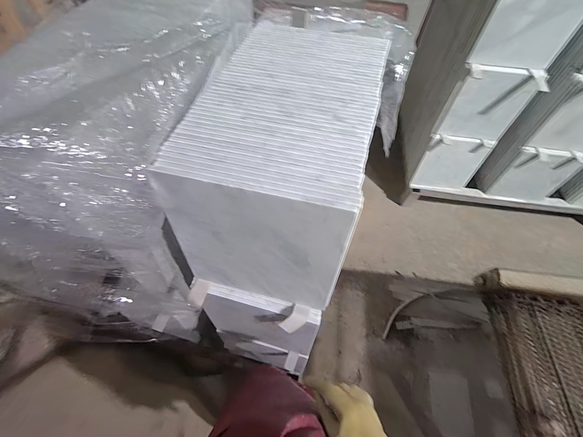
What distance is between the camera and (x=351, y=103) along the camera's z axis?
0.431 meters

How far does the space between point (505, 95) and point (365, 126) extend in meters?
1.097

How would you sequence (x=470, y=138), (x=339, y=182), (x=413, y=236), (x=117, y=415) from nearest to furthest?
(x=339, y=182)
(x=117, y=415)
(x=470, y=138)
(x=413, y=236)

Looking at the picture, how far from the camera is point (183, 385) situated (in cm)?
105.4

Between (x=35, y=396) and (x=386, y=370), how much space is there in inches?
61.83

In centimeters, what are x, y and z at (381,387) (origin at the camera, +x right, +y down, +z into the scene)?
(39.9, 74.9, 110.4)

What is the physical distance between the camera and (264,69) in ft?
1.603

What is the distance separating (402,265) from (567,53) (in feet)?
3.781

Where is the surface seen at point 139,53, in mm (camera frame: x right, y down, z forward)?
(-287, -312, 470)

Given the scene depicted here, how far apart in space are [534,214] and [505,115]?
30.88 inches

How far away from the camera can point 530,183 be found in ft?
4.271

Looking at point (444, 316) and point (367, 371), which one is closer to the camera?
point (367, 371)

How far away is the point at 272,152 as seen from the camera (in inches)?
14.69

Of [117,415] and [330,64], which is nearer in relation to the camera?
[330,64]

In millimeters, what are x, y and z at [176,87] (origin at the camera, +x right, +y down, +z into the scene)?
(-233, -266, 506)

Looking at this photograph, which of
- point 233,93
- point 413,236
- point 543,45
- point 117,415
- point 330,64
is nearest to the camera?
point 233,93

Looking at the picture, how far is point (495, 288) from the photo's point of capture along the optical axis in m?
0.633

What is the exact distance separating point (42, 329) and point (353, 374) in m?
1.454

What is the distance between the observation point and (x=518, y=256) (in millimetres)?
1417

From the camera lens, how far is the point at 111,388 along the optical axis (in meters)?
1.105

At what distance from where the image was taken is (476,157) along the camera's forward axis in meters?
1.268

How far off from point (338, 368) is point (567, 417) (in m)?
0.780

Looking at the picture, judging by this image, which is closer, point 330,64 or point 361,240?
point 330,64
